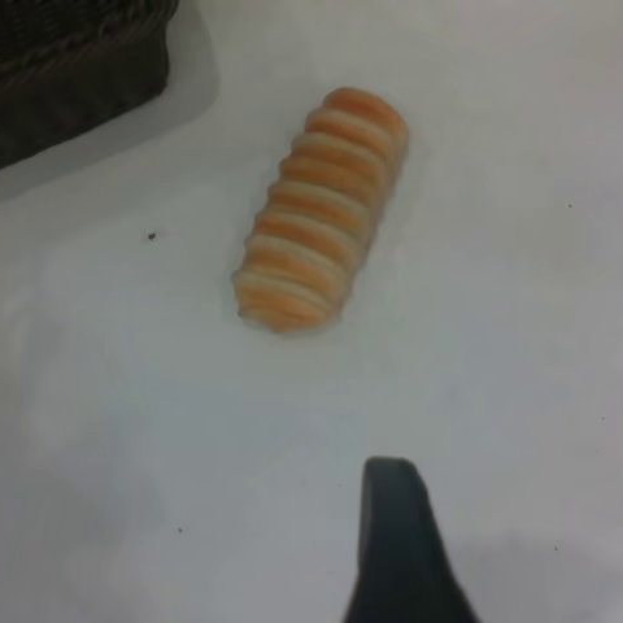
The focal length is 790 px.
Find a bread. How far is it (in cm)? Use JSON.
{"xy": [308, 245], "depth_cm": 42.2}
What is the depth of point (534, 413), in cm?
41.9
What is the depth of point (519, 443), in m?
0.415
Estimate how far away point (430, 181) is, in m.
0.468
